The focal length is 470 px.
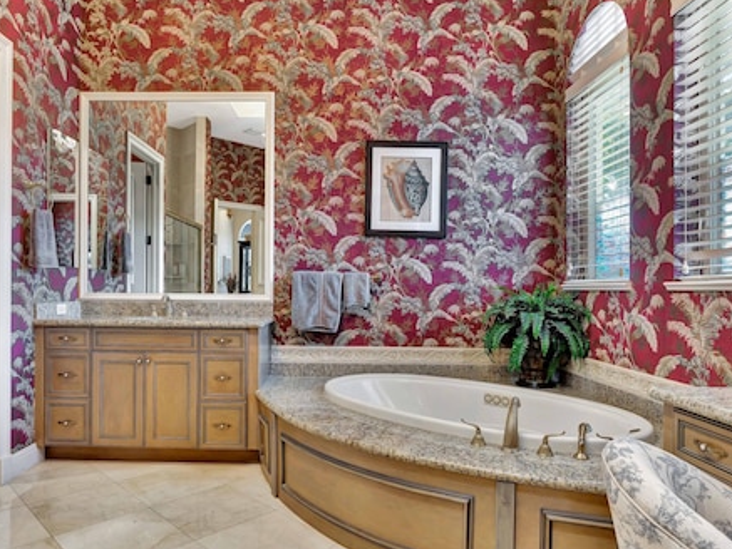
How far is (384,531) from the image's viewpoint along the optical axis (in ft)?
5.58

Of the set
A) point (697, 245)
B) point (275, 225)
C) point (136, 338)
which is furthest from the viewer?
point (275, 225)

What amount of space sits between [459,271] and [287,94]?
157cm

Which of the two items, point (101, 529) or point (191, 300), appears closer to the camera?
point (101, 529)

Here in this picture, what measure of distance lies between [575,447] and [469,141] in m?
1.98

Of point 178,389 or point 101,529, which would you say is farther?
point 178,389

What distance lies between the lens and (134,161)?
298 cm

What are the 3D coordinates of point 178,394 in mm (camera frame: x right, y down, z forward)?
(-1065, 678, 2527)

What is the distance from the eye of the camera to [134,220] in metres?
2.96

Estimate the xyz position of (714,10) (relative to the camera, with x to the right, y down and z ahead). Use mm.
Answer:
(1298, -988, 1927)

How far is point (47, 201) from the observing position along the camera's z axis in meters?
2.63

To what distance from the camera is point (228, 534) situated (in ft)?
6.06

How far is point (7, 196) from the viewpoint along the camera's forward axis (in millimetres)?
2271

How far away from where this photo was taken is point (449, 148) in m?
3.03

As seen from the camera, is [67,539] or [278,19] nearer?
[67,539]

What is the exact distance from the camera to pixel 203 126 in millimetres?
2976

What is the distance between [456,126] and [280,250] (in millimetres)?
1356

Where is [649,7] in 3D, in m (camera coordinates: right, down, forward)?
(1.25, -1.19, 2.26)

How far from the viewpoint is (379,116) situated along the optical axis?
301 centimetres

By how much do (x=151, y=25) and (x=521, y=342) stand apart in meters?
2.98

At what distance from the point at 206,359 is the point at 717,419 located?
86.7 inches

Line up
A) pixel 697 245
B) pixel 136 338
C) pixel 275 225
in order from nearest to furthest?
pixel 697 245
pixel 136 338
pixel 275 225

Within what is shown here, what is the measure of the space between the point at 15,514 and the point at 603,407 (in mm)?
2671
